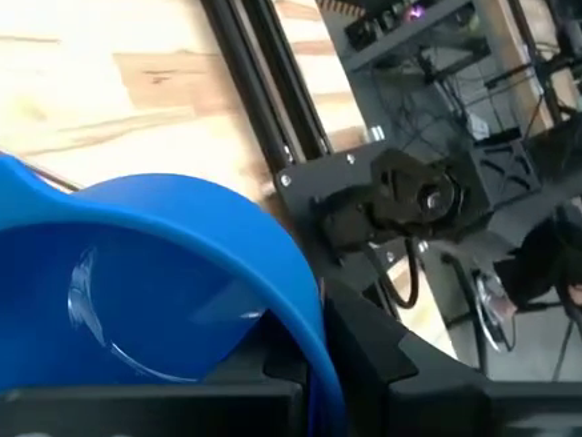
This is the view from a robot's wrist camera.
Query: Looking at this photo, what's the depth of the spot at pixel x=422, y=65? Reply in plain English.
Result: The camera is separated from the spot at pixel x=422, y=65 by 267.8 centimeters.
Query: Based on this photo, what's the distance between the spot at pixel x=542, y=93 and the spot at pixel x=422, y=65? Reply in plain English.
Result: The Euclidean distance from the spot at pixel x=542, y=93 to the spot at pixel x=422, y=65 measures 138.7 centimeters.
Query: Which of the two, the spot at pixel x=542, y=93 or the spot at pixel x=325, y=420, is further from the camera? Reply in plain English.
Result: Of the spot at pixel x=542, y=93 and the spot at pixel x=325, y=420, the one farther from the camera is the spot at pixel x=542, y=93.
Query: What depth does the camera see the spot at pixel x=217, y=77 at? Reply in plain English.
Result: Relative to the camera, the spot at pixel x=217, y=77 sits at a depth of 36.6 centimeters.
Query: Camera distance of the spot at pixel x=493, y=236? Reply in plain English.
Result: The distance from the camera to the spot at pixel x=493, y=236 is 29.3 centimeters.
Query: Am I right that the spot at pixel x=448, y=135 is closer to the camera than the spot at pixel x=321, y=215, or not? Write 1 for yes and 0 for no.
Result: 0
